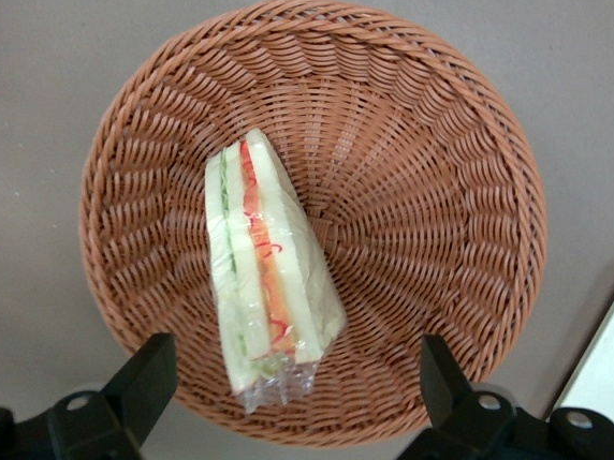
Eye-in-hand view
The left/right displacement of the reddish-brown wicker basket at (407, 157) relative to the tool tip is 6 centimetres to the right.
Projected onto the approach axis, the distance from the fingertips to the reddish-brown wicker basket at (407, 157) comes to 13 centimetres.
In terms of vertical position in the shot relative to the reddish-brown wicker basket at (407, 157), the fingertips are further down.
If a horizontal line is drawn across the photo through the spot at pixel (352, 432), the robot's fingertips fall above it.
